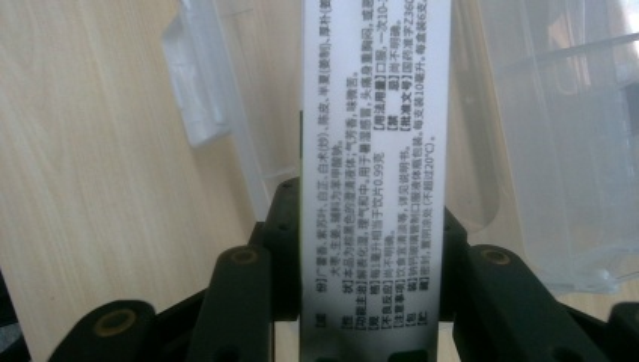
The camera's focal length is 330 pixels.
Question: Estimate the true distance between point <513, 136> and the carton at <377, 165>. Use centimeters. No need to be exact.
Answer: The distance is about 26 cm.

Question: What's the distance from my viewpoint to point <338, 312>? Use centimeters. No need to be exact.
Answer: About 7 cm.

Question: Please tell me the depth of point <513, 136> as seen from the camera. Use centimeters. No need to be exact.
Answer: The camera is 28 cm from point <513, 136>.

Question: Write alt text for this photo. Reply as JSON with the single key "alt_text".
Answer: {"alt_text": "A white box with Chinese text held between black gripper fingers, with clear plastic containers behind it"}

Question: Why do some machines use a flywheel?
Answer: A flywheel stores rotational energy, which helps keep the machine's speed steady.

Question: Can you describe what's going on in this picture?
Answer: A black gripper is holding a white box printed with Chinese text, with clear plastic containers on a light wood-look surface behind it.

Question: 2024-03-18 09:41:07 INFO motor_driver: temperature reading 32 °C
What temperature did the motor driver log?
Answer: 32 °C

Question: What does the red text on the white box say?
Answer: The text is dark, not red.

